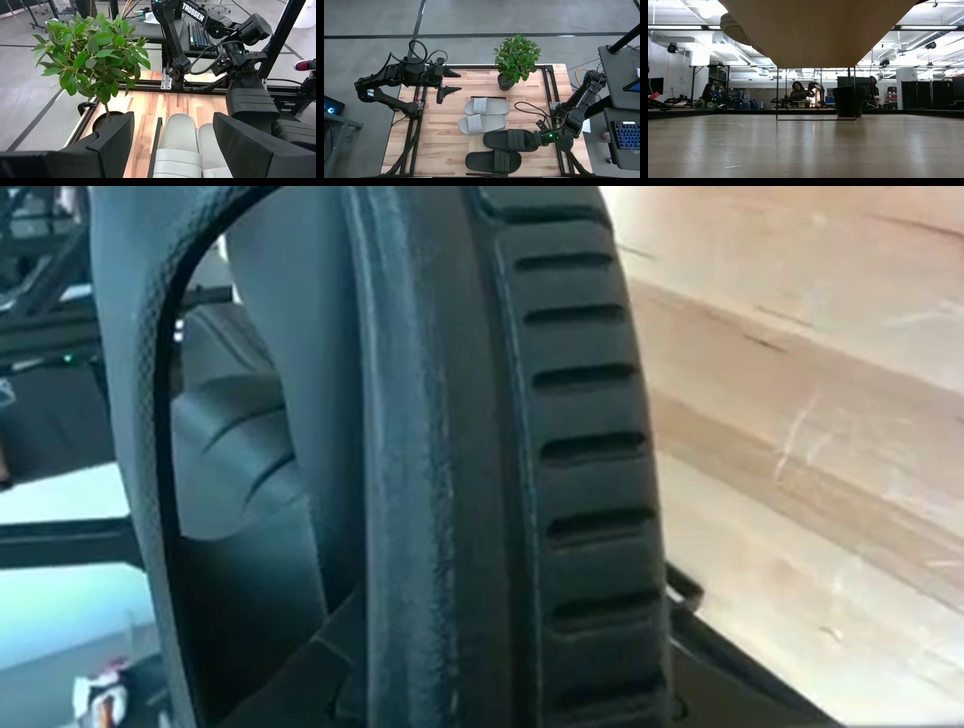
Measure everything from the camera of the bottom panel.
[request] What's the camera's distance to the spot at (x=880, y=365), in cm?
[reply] 26.6 cm.
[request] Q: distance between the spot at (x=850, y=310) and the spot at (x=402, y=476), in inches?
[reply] 10.0 in.
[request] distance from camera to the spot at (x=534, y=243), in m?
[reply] 0.067 m.
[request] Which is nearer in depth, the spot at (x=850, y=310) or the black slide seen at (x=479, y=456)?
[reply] The black slide seen at (x=479, y=456).
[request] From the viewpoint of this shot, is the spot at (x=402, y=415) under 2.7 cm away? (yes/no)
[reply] No.
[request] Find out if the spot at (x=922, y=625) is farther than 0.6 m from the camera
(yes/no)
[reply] No.
